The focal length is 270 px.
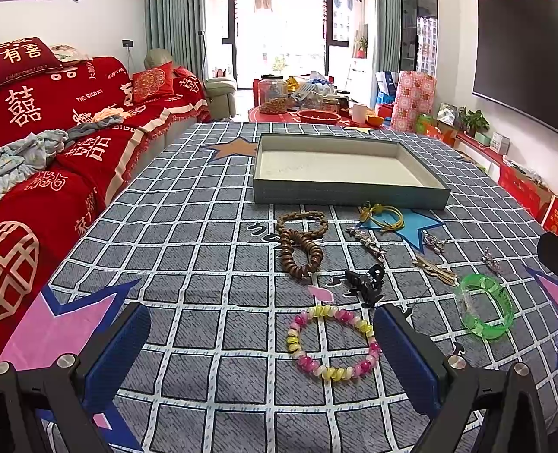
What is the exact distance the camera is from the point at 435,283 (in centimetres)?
23.4

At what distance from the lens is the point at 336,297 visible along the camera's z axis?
0.22m

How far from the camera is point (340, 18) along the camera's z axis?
11.891 ft

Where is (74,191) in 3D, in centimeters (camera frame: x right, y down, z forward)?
(-69.4, -12.1, 70.9)

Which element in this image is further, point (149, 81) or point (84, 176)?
point (149, 81)

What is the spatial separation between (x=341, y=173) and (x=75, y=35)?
8.136 ft

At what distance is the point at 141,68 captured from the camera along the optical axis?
2557 mm

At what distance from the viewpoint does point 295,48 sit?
13.081 feet

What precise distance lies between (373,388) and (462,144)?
2549mm

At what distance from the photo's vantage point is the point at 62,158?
79.2 cm

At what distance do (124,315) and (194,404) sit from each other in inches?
3.90

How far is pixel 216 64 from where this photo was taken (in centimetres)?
397.0

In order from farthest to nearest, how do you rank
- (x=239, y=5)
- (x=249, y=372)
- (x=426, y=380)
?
1. (x=239, y=5)
2. (x=249, y=372)
3. (x=426, y=380)

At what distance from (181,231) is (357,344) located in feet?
0.73

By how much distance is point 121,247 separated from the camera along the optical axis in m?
0.27

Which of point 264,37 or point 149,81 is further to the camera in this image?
point 264,37

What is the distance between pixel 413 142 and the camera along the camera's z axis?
639 mm

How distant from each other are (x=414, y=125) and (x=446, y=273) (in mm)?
2808

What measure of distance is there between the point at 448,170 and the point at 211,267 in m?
0.53

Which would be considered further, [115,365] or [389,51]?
[389,51]

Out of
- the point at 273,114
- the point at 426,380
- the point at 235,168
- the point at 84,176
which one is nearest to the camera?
the point at 426,380

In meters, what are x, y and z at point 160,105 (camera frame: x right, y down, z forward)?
(-0.812, -0.847, 1.580)

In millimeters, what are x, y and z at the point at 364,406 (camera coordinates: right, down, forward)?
(59, 119, 142)
